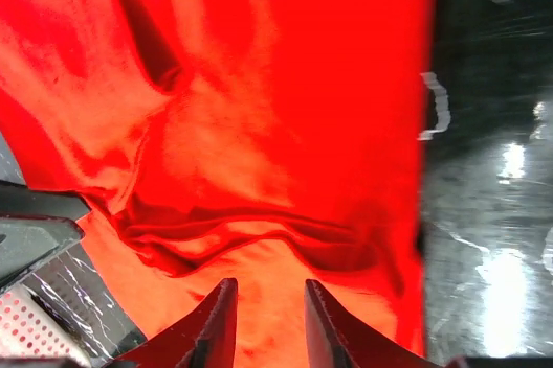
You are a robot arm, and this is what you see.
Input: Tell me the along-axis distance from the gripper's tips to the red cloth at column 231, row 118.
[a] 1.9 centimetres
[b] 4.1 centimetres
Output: b
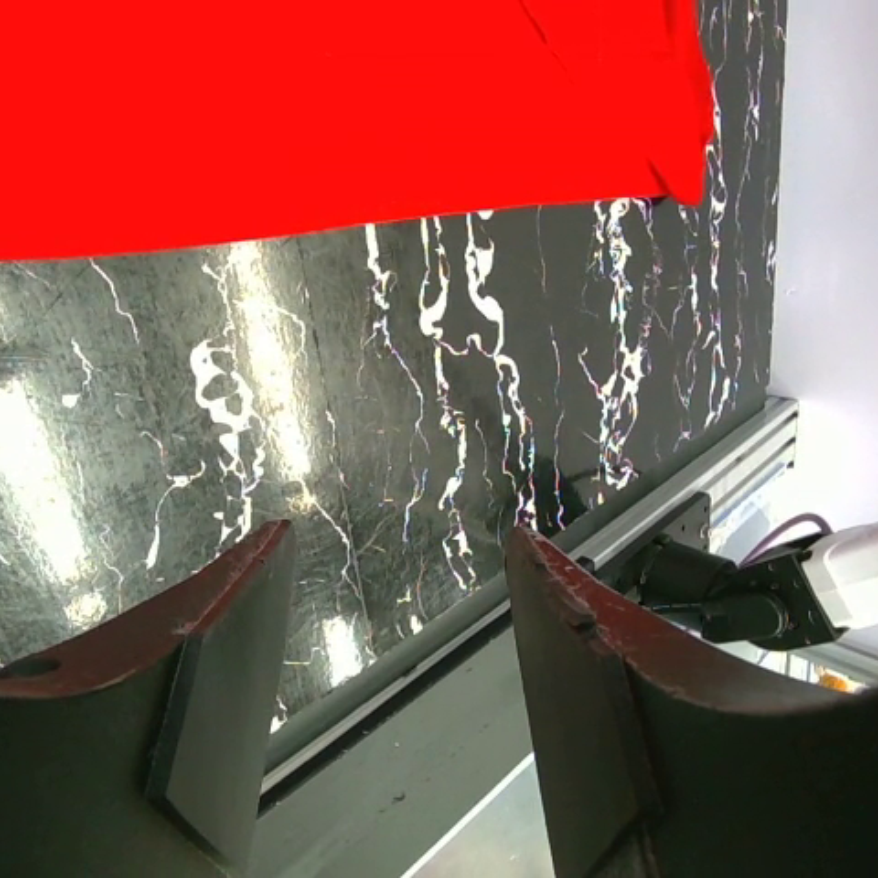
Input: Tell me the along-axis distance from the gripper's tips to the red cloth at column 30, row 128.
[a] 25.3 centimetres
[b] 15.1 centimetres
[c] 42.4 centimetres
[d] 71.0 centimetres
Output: b
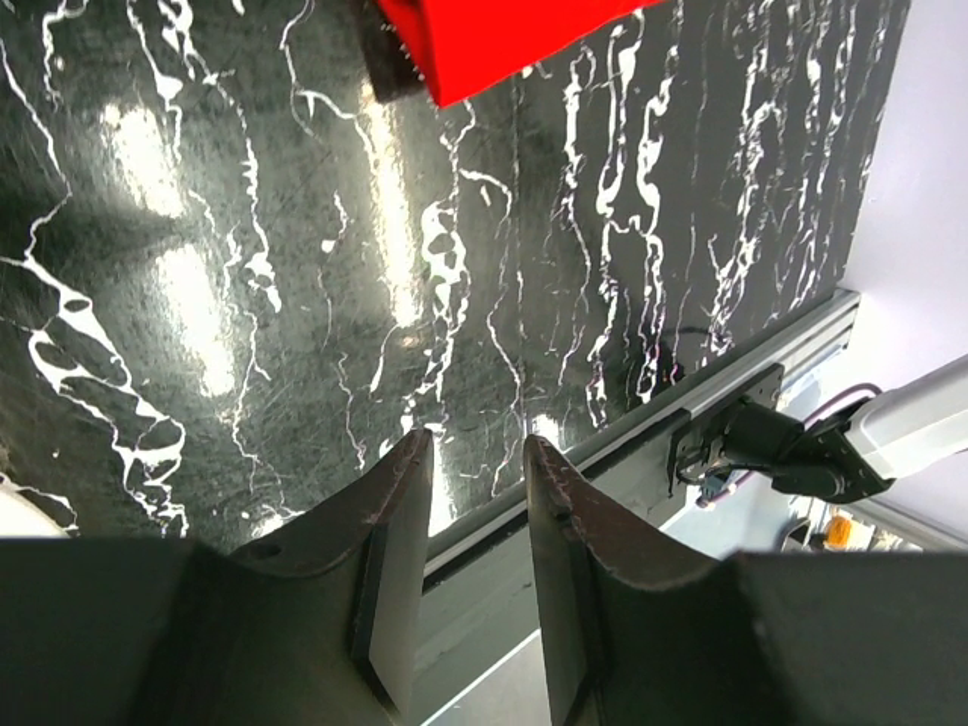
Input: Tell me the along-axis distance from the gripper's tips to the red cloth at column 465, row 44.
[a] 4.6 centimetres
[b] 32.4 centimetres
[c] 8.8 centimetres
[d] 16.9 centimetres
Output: d
